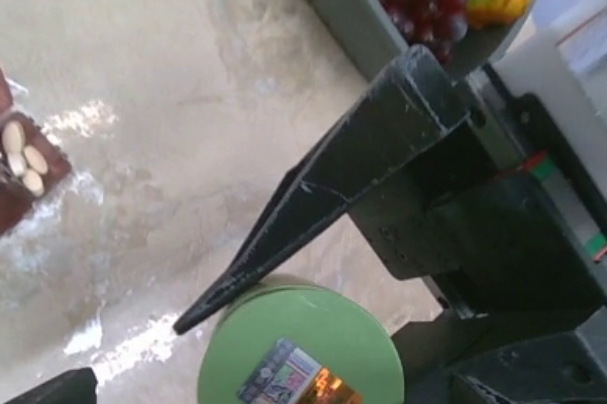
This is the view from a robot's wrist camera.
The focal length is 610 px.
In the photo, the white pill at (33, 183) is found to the left of the gripper.
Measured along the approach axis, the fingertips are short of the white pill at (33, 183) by 15.7 centimeters.
